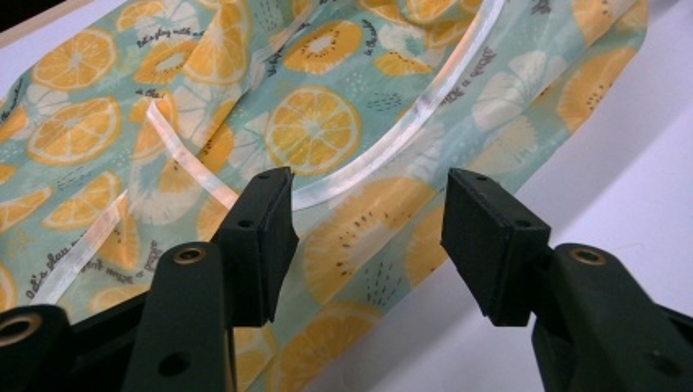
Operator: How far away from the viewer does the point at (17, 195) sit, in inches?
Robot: Roughly 7.1 inches
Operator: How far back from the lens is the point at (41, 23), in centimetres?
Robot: Roughly 37.6 centimetres
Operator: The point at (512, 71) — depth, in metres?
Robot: Roughly 0.125 metres
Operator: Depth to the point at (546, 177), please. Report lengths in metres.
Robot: Roughly 0.166 metres
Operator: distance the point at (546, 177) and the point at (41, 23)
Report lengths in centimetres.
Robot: Roughly 50.1 centimetres
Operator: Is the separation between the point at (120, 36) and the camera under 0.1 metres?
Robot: Nope
